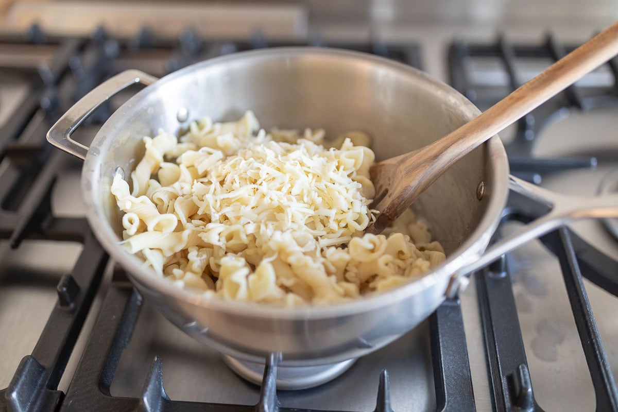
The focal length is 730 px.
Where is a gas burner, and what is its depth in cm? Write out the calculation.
Location: (290, 372)
Edge pixels: (224, 361), (346, 370)
Apparent span = √((346 - 224)² + (370 - 361)²) = 122 px
True span ≈ 8.0 cm
Distance from the camera = focal length · true span / apparent span = 730 · 8.0 / 122 = 47.9 cm
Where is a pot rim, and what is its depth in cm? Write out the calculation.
Location: (300, 312)
Edge pixels: (87, 216), (507, 191)
Apparent span = √((507 - 87)² + (216 - 191)²) = 421 px
True span ≈ 23.6 cm
Distance from the camera = focal length · true span / apparent span = 730 · 23.6 / 421 = 40.9 cm
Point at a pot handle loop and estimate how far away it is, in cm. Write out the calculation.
Location: (89, 108)
Edge pixels: (52, 144), (136, 70)
Apparent span = √((136 - 52)² + (144 - 70)²) = 112 px
True span ≈ 7.6 cm
Distance from the camera = focal length · true span / apparent span = 730 · 7.6 / 112 = 49.5 cm
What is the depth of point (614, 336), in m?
0.511
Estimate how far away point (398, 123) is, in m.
0.557
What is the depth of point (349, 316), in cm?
38.5
